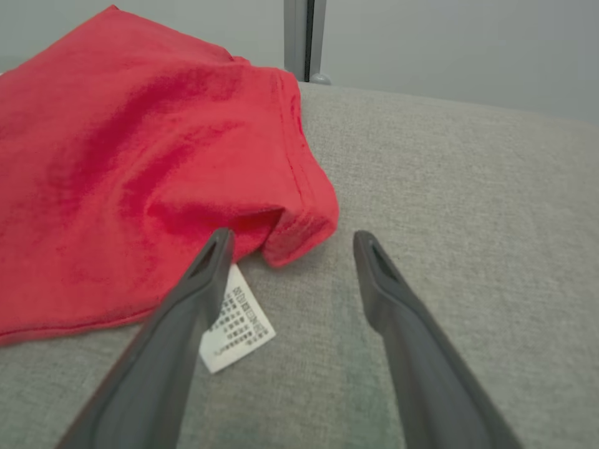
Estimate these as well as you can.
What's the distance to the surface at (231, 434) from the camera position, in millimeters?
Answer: around 92 millimeters
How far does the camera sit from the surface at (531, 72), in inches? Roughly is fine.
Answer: around 18 inches
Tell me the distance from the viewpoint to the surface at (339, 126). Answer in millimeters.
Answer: around 208 millimeters
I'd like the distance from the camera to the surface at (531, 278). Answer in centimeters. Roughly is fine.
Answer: around 13 centimeters
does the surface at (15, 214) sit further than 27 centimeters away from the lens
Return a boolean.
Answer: false
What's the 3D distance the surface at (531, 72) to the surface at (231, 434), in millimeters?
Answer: around 599 millimeters
